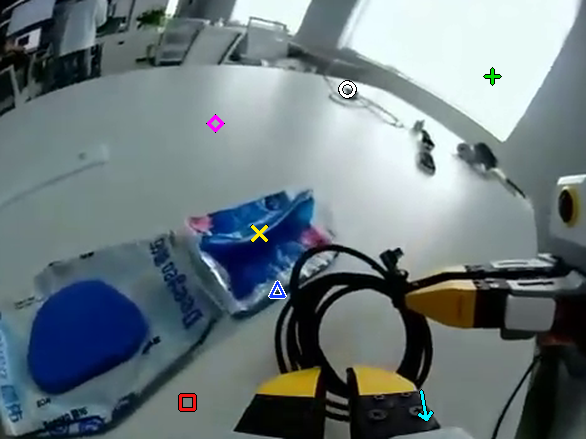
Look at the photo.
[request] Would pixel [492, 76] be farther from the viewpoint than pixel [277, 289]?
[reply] Yes
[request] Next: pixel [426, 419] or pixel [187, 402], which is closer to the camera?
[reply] pixel [426, 419]
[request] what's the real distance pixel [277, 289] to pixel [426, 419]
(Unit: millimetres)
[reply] 169
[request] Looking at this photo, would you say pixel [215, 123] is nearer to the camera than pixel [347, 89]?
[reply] Yes
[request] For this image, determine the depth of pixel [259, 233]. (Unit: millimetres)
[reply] 221
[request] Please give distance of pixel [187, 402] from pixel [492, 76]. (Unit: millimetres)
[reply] 2345
